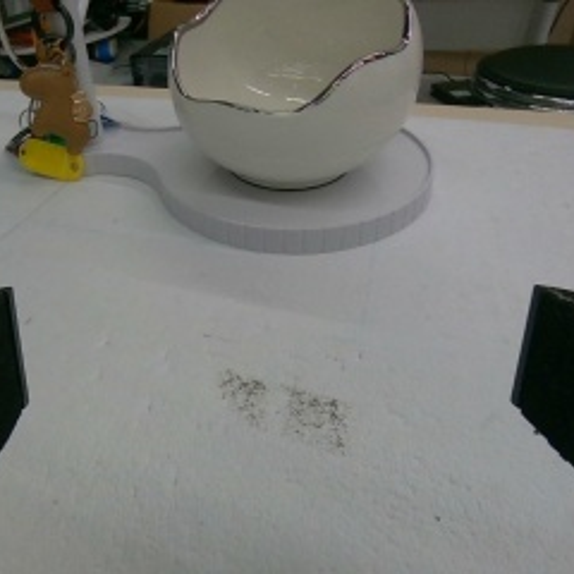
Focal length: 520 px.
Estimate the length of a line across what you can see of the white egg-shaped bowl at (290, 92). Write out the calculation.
Physical size ≈ 12.1 cm
Opposite edges: (173, 95), (414, 95)
Size in pixels = 414 - 173 = 241 px
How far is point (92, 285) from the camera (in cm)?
26.1
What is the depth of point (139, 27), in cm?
253.9
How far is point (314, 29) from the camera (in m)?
0.308
